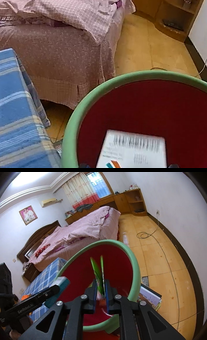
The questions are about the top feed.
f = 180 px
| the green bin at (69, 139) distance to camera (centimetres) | 14.3 |
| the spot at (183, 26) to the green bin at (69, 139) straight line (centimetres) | 254.9 |
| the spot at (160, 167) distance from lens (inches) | 4.0 |
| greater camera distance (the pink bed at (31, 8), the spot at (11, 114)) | pink bed at (31, 8) |
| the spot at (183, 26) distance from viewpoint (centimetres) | 225.4 |
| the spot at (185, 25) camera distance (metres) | 2.202 |
